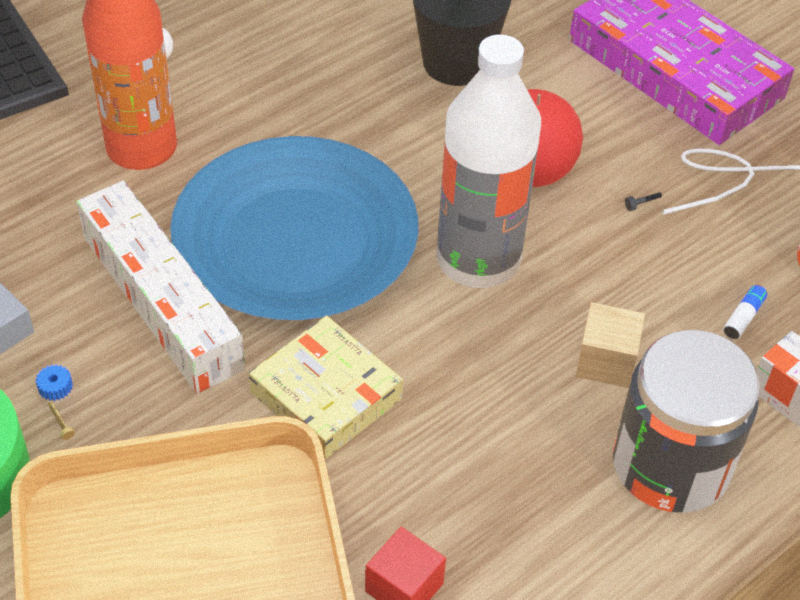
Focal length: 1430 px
Estimate the camera's range to pixel 576,133.
A: 114.9 cm B: 194.8 cm
A
What depth would a depth sensor at the camera report for the cube at 610,345?
A: 103.5 cm B: 51.2 cm C: 25.3 cm D: 12.5 cm
A
What's the range from the camera to the box at 327,384?
A: 389.5 cm B: 102.4 cm C: 159.8 cm D: 249.5 cm
B
What's the z-distance of pixel 295,310 from the camera?
A: 210.6 cm B: 55.0 cm C: 107.6 cm
C
Could you estimate how far pixel 37,60 is from the camera?
A: 124.5 cm B: 229.2 cm
A
From this vantage point, how far off is pixel 599,157?
A: 121.3 cm B: 38.5 cm C: 68.3 cm D: 21.7 cm
A
What's farther from the viewpoint: pixel 689,62 or pixel 535,138?
A: pixel 689,62 B: pixel 535,138
A
Need depth of pixel 655,1 from the camera.
A: 212.3 cm B: 128.8 cm C: 78.2 cm
B
